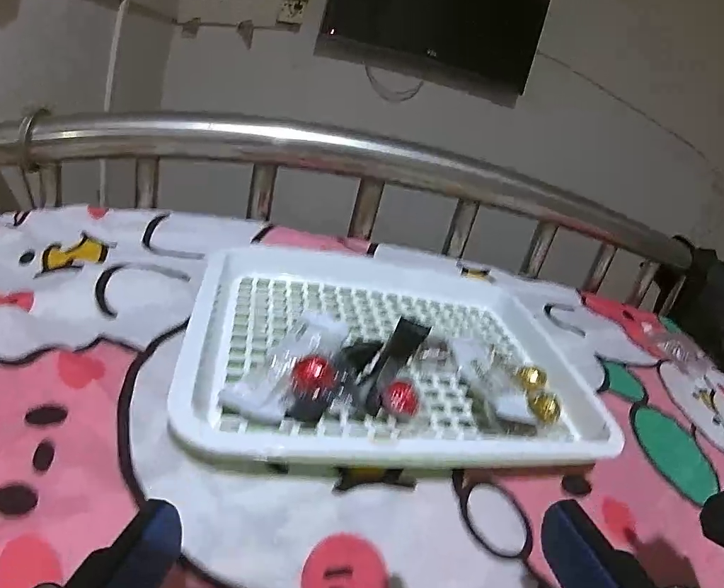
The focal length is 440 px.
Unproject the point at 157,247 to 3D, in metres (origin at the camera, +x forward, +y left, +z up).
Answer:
(0.450, 0.227, 0.060)

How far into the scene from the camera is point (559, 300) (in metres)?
0.583

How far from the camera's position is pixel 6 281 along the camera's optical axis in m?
0.310

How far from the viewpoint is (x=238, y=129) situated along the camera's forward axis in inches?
18.50

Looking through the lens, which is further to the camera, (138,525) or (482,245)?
(482,245)

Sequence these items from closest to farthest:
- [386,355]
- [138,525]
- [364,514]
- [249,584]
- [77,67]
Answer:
[138,525] → [249,584] → [364,514] → [386,355] → [77,67]

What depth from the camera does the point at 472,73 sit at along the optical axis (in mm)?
1376

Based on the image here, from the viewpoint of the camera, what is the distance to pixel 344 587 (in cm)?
17.3

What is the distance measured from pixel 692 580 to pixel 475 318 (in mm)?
327

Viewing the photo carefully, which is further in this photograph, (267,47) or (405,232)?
(405,232)

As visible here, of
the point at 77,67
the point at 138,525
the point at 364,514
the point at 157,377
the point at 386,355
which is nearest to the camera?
the point at 138,525

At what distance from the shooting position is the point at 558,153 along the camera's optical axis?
1632mm

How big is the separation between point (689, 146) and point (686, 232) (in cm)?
48.9

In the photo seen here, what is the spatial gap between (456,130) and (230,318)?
144.9cm

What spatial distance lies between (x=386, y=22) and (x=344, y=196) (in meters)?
0.657

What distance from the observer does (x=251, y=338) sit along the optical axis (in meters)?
0.319

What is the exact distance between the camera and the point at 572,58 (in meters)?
1.437

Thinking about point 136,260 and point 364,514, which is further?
point 136,260

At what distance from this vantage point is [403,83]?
1440 millimetres

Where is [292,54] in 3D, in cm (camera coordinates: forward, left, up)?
(133.1, 23.0, 83.8)

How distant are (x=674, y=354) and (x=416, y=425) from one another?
1.632 feet

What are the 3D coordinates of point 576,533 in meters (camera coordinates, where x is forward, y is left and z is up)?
(0.080, -0.050, -0.053)

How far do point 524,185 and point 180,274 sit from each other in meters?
0.459
